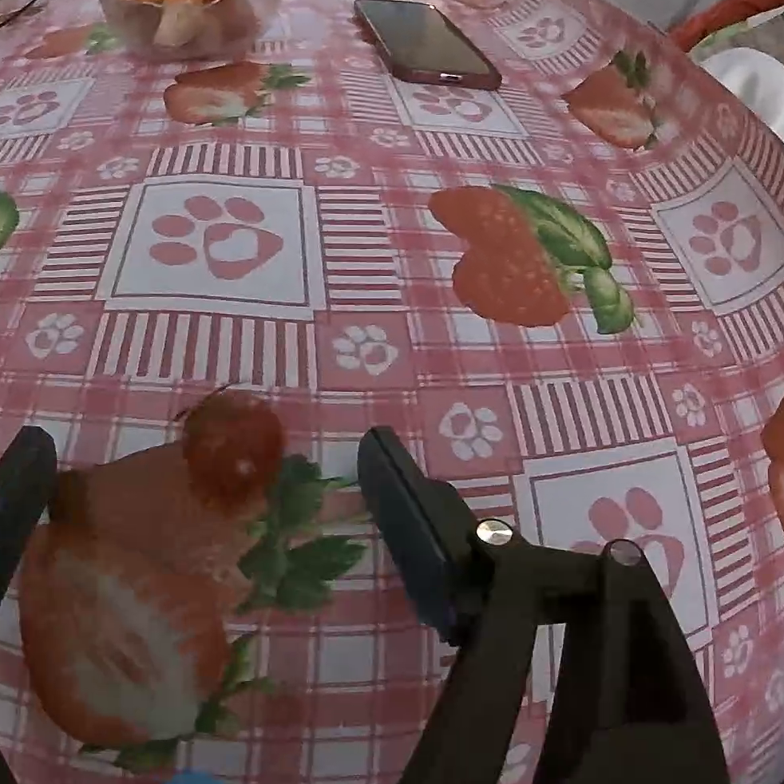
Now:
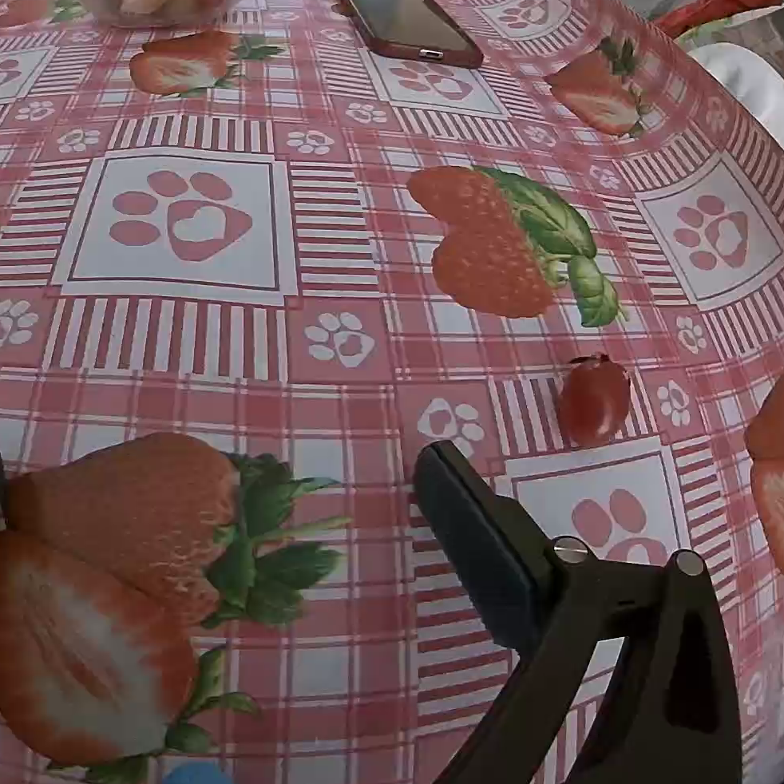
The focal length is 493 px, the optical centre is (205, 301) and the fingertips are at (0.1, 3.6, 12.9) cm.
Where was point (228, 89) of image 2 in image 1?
[259, 118]
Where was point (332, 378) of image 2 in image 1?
[358, 385]
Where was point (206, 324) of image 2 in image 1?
[241, 337]
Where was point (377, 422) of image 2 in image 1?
[401, 425]
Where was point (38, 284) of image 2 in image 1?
[83, 300]
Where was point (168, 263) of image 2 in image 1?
[205, 281]
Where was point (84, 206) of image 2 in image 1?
[125, 228]
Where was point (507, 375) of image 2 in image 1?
[525, 380]
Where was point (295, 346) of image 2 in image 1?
[324, 356]
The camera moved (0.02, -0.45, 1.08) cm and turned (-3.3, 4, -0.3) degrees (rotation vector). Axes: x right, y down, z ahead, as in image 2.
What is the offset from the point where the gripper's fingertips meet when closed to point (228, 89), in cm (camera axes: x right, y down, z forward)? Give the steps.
Match in image 1: (259, 118)
Lens distortion: small
Corrected for the turn = (259, 118) rotated by (3.3, -4, 0.3) degrees = (226, 86)
Parallax in y = 86 − 89 = -3 px, too small to triangulate
Depth by eye ≈ 21.8 cm
Right of the camera ≈ 1.1 cm
Down from the camera ≈ -10.0 cm
From the fingertips = (right, down, depth) − fingertips = (1.1, -10.0, 21.8) − (0.1, 3.6, 12.9) = (1.0, -13.6, 8.9) cm
Between the fingers? no
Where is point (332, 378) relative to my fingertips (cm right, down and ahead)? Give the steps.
Match in image 1: (358, 385)
Lens distortion: small
Corrected for the turn = (358, 385) rotated by (3.3, -4, 0.3) degrees = (320, 355)
Parallax in y = 355 − 378 = -23 px
Pixels from centre = 355 − 301 = 54 px
Depth = (focal length × move down − pixels from centre × move ahead) ÷ parallax = (493 × (-0.45) − 54 × 1.08) ÷ (-23) = (-221.85 − 58.32) ÷ (-23) = -280.17 ÷ (-23) = 12.2 cm
Right of the camera ≈ 3.3 cm
Down from the camera ≈ 2.0 cm
From the fingertips = (right, down, depth) − fingertips = (3.3, 2.0, 12.2) − (0.1, 3.6, 12.9) = (3.2, -1.6, -0.7) cm
Between the fingers? no
